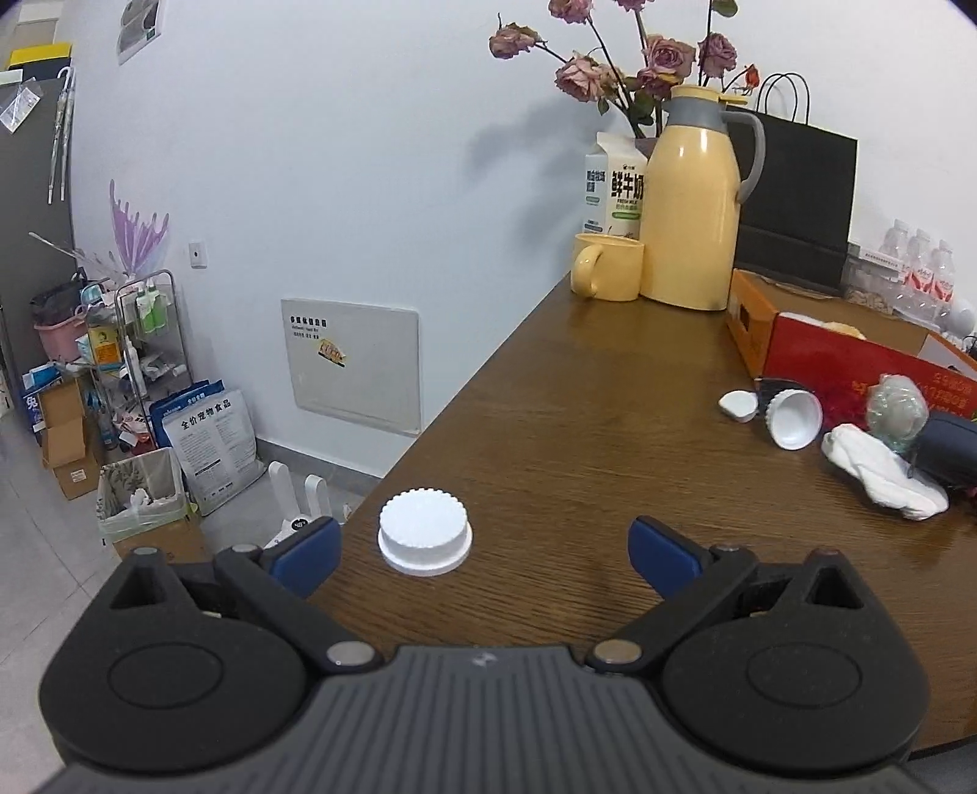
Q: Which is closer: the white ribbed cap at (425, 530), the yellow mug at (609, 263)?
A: the white ribbed cap
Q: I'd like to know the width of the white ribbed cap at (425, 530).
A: 39 mm
